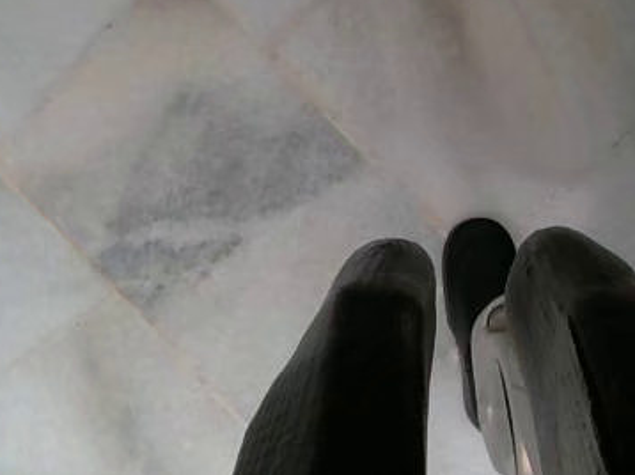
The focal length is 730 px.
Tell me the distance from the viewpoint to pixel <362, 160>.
66.9 cm
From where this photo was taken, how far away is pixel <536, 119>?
64.8 cm
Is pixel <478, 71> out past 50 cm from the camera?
yes
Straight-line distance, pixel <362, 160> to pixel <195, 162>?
15.5 cm
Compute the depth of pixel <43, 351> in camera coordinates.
71.9 cm
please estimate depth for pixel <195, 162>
69.1 cm
